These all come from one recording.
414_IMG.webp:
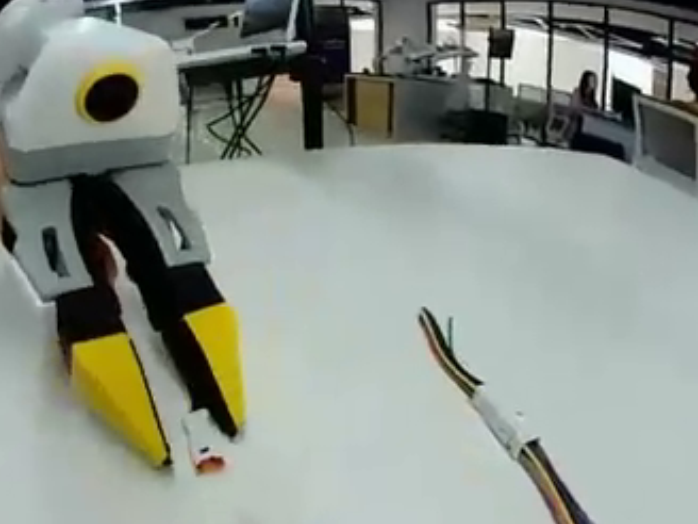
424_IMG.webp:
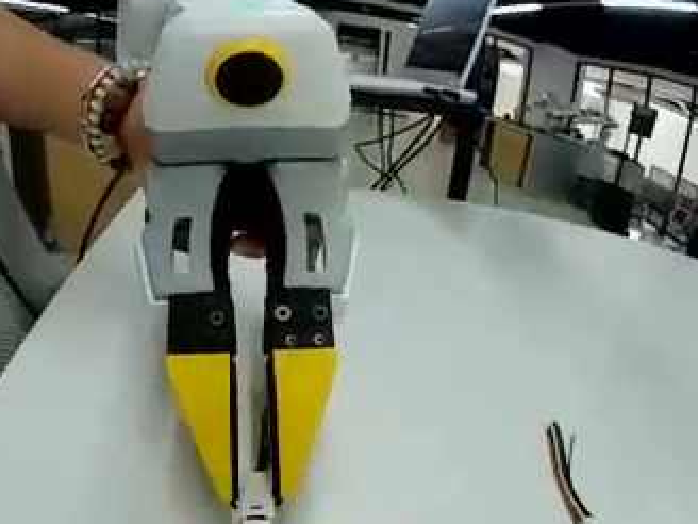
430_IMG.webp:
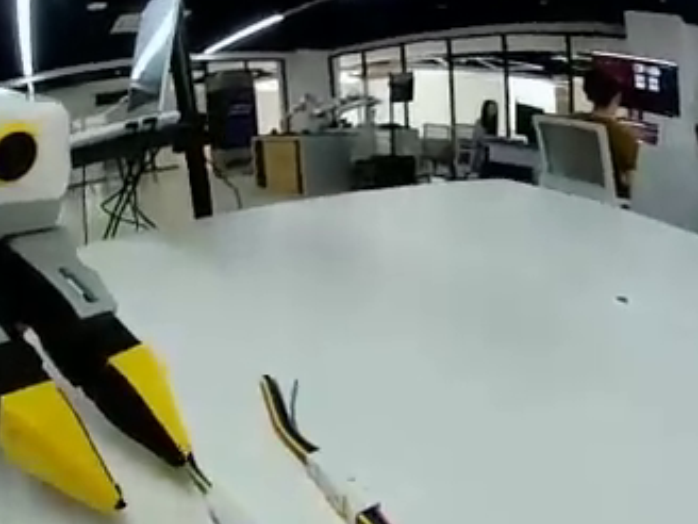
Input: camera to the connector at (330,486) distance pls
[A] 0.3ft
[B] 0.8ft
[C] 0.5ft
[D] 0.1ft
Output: [C] 0.5ft
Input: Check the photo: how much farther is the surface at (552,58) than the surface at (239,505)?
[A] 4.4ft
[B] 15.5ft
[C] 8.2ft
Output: [B] 15.5ft
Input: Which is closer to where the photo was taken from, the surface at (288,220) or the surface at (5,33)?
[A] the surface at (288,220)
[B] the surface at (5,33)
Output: [A] the surface at (288,220)
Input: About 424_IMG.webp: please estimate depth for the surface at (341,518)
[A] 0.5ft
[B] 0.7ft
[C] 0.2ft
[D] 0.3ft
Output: [A] 0.5ft
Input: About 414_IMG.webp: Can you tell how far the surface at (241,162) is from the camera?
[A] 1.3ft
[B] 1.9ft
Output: [B] 1.9ft
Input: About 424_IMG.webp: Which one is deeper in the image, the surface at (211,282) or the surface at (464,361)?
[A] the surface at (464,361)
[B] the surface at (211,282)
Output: [A] the surface at (464,361)
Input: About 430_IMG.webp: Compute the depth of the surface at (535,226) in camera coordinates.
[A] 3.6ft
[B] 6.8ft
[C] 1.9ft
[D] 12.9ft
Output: [C] 1.9ft
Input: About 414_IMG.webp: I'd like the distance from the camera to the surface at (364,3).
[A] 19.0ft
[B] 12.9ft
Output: [A] 19.0ft
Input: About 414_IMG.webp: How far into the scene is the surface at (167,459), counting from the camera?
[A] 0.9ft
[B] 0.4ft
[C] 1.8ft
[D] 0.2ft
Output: [B] 0.4ft
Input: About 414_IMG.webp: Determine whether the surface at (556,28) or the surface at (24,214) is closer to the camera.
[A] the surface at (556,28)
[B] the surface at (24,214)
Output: [B] the surface at (24,214)
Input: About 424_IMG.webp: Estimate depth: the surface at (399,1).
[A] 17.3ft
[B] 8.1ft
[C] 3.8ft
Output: [A] 17.3ft
